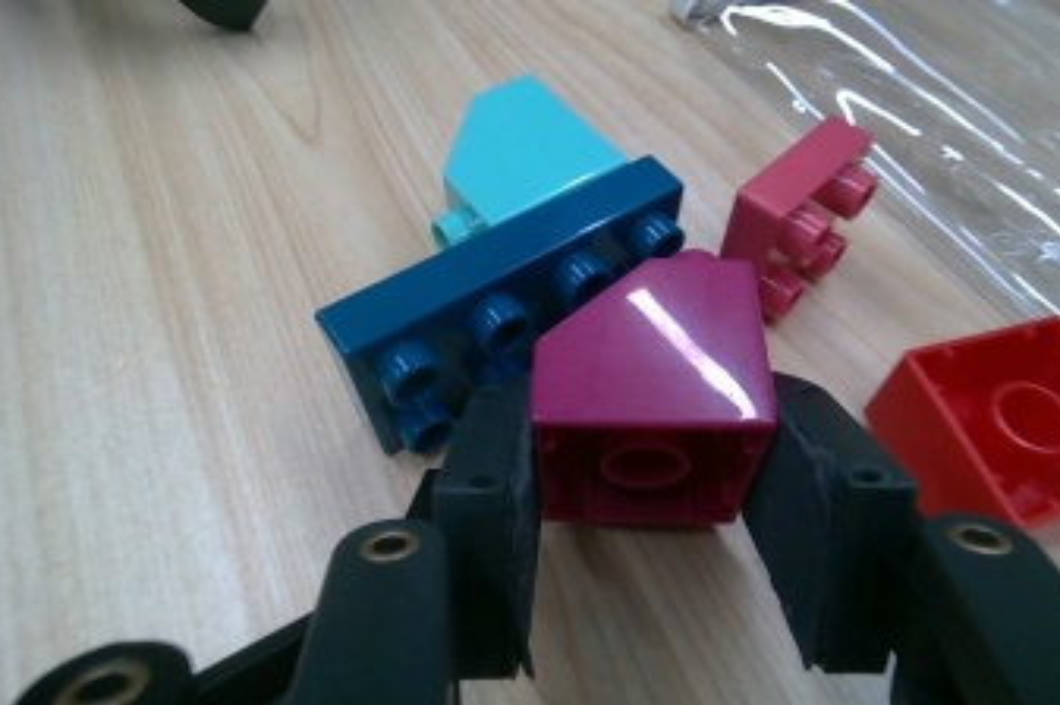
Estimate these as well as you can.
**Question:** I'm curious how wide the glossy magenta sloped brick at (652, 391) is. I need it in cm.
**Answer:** I'd estimate 2.8 centimeters.

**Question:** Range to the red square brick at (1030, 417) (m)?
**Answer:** Close to 0.110 meters.

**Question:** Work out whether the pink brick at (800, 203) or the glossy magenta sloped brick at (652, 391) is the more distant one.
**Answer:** My answer is the pink brick.

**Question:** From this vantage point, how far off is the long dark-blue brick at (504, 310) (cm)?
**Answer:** The long dark-blue brick at (504, 310) sits about 10.4 centimeters away.

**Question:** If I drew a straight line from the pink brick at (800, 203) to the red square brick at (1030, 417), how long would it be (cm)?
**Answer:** Just about 5.1 centimeters.

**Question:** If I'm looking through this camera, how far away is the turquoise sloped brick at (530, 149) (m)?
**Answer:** Roughly 0.120 meters.

